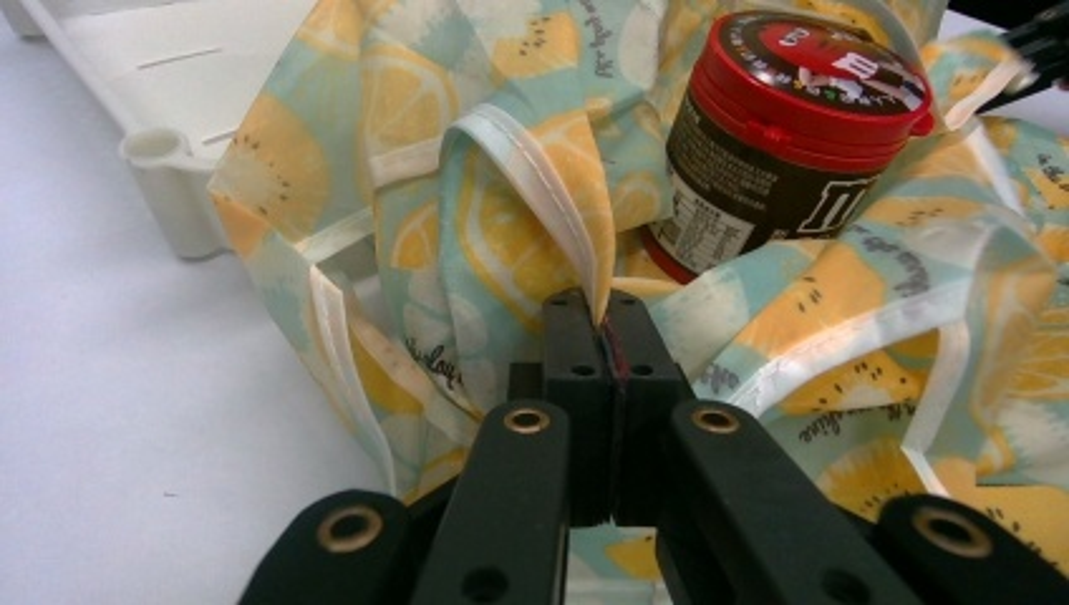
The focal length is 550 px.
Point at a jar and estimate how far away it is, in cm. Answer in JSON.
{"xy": [782, 139], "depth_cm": 14.2}
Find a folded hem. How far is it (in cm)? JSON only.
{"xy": [596, 273], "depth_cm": 9.9}
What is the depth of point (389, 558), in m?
0.05
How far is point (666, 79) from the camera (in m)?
0.19
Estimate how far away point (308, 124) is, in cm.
12.5
